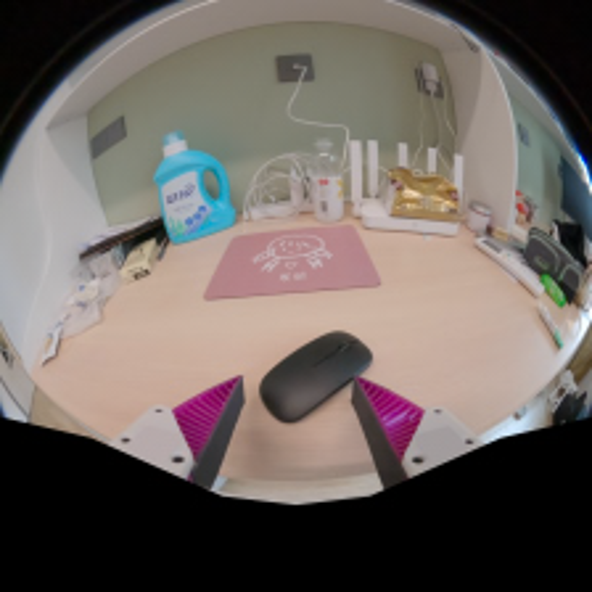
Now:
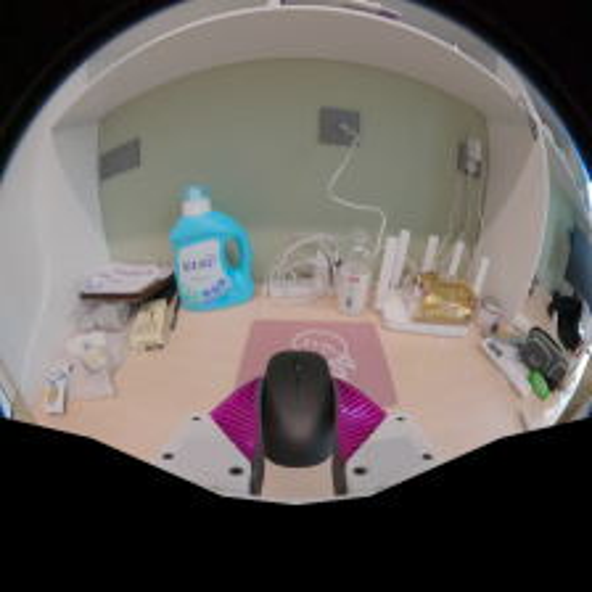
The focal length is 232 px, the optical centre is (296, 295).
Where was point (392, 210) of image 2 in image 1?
[358, 128]
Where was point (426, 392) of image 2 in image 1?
[415, 276]
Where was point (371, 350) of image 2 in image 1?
[350, 244]
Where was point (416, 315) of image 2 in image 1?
[393, 209]
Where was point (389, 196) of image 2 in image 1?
[353, 116]
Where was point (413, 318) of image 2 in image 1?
[391, 212]
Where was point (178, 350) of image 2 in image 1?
[162, 272]
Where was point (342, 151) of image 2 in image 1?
[300, 86]
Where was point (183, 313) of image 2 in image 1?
[171, 247]
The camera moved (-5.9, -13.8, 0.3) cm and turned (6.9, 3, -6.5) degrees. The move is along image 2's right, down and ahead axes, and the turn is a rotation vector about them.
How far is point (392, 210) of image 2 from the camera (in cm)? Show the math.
In image 1: (358, 128)
Lens distortion: too large to triangulate
Depth by eye ≈ 50.8 cm
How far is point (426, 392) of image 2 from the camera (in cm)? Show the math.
In image 1: (415, 276)
Lens distortion: too large to triangulate
Depth by eye ≈ 32.6 cm
